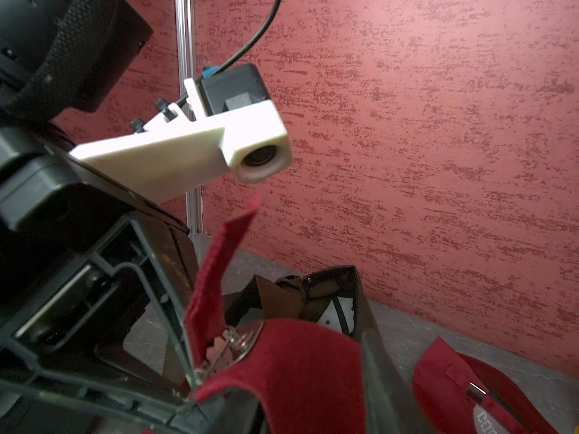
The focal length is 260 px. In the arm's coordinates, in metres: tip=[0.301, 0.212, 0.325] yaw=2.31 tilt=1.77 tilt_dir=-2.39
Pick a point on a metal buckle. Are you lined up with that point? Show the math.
Metal buckle: pixel (221, 359)
Spot straight below the gripper: (321, 346)
Offset right in the picture ≈ -0.035 m
Offset up in the picture ≈ -0.006 m
Picture right, in the arm's axes = (cos(yaw), sin(yaw)) = (cos(2.31), sin(2.31)) = (-0.674, 0.739)
Picture up, in the arm's axes = (-sin(yaw), cos(yaw)) = (-0.739, -0.674)
Move = offset right · picture right + offset up · picture up = -0.035 · (-0.674, 0.739) + (-0.006) · (-0.739, -0.674) = (0.028, -0.022) m
Goal = tip + move = (0.301, 0.212) + (0.028, -0.022) = (0.329, 0.190) m
Distance to move = √(0.028² + (-0.022)²) = 0.036 m
Lined up (within 0.02 m)? 0.036 ≥ 0.02, so no
